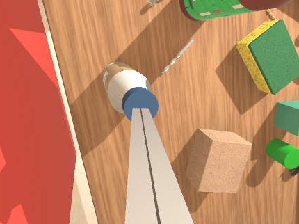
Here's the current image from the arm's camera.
Operator: How much higher or lower than the tool line is the sponge @ 270,56, as seen by the wrist camera?
Robot: Up 13 millimetres
Operator: Please say if the sponge @ 270,56 is on the left or right of the tool.
Robot: Right
Operator: Lateral shift needed to align the end effector with the bottle @ 124,85?
Robot: Left 12 millimetres
Operator: Please say whether the drill bit @ 179,55 lies to the right of the robot's hand.
Robot: Yes
